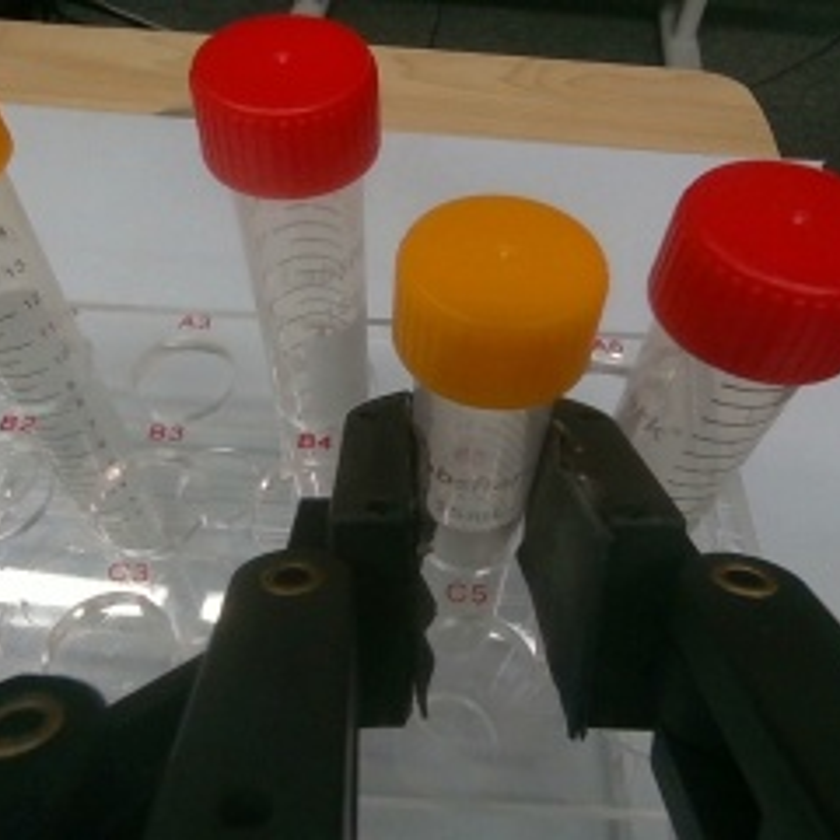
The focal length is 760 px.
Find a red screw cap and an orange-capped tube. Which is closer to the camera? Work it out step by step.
Red screw cap: at (281, 78), depth ≈ 8.0 cm
Orange-capped tube: at (498, 274), depth ≈ 5.9 cm
Compare the depths: 5.9 < 8.0
Closer: orange-capped tube
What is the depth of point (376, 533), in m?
0.073
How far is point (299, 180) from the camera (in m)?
0.083
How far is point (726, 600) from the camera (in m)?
0.068
